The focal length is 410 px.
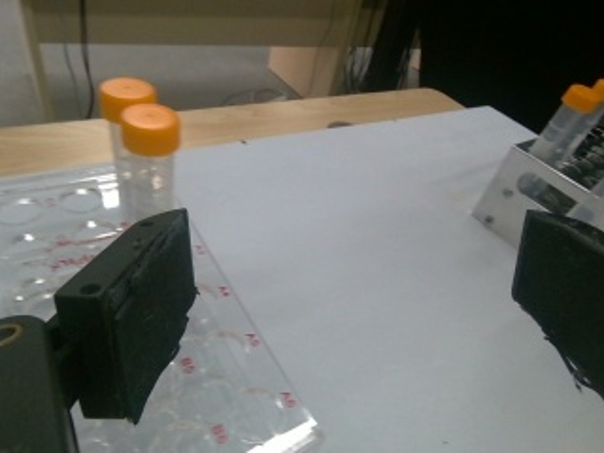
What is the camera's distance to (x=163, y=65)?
6.664 ft

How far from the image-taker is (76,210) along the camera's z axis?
17.9cm

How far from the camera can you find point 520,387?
0.782 ft

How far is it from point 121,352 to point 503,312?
27.7 cm

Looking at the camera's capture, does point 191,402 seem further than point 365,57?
No

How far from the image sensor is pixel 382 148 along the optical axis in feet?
1.39

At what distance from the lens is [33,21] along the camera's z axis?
3.878 feet

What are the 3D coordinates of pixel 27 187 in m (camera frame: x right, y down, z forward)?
(-0.122, -0.017, 0.182)

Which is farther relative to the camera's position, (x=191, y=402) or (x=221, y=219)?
(x=221, y=219)

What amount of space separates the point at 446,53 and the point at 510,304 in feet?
4.11

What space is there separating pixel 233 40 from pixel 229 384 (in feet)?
5.10

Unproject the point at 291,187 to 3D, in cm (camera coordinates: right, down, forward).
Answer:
(-0.8, -3.2, 34.0)

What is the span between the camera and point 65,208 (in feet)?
0.59

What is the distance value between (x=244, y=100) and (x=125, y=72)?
0.56m

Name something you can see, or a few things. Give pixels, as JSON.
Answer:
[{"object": "clear rack", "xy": [83, 255]}]

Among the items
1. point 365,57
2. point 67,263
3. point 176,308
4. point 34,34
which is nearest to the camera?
point 176,308

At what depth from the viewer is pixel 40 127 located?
0.36m

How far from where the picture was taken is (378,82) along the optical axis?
1.50 m
